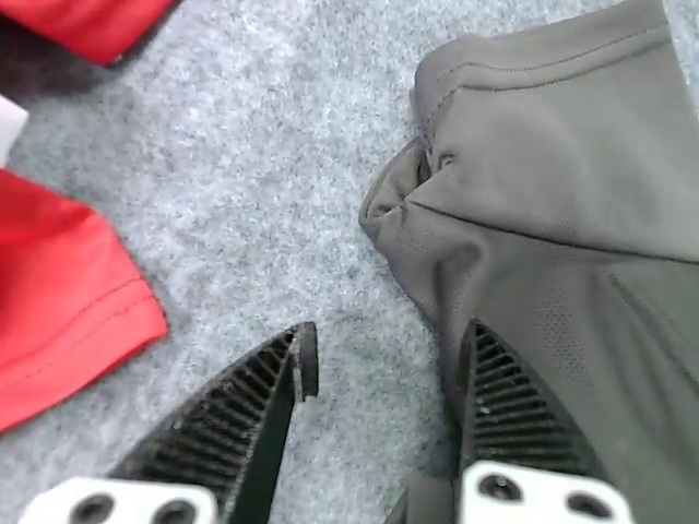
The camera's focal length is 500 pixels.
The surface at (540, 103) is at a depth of 0.151 m.
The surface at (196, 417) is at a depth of 0.093 m.
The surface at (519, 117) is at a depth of 0.149 m.
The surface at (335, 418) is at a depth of 0.150 m.
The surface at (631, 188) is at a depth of 0.153 m.
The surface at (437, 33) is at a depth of 0.164 m.
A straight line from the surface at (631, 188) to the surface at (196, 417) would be 0.141 m long.
